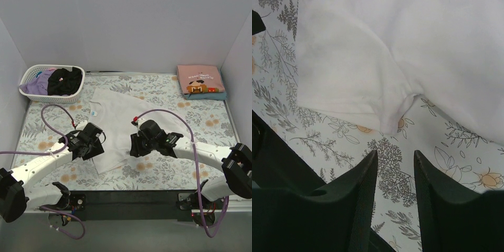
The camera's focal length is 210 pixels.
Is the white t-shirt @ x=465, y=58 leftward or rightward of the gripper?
Right
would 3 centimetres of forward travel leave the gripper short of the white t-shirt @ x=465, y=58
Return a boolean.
True
